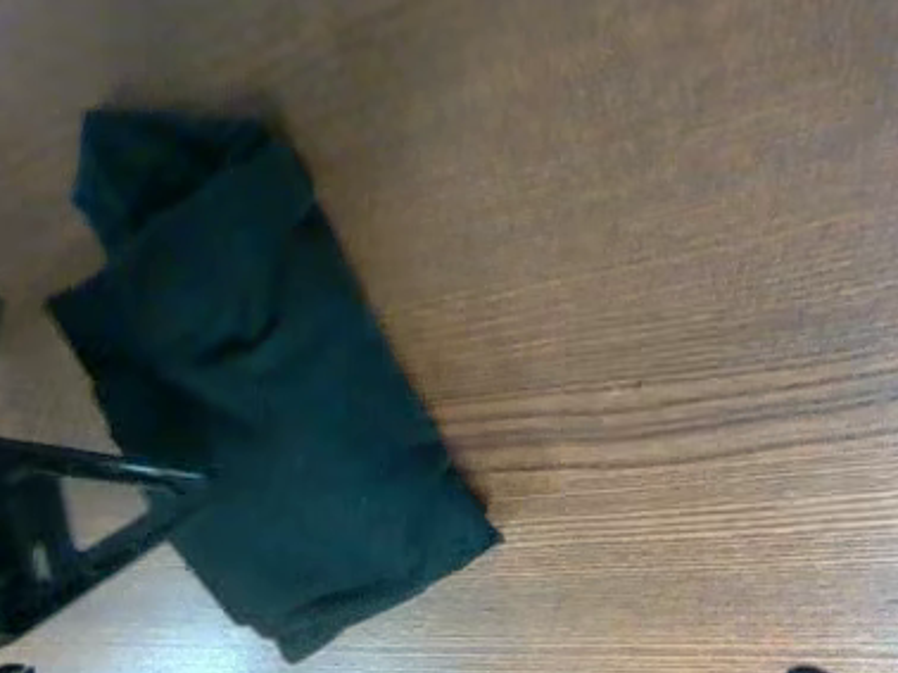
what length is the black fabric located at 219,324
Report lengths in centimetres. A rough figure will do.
~24 cm
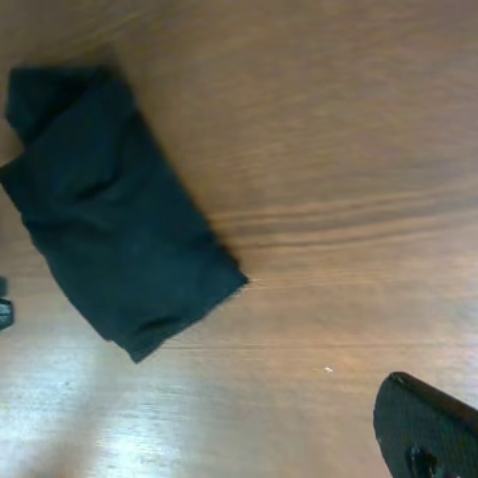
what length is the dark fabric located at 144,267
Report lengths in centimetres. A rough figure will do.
~24 cm
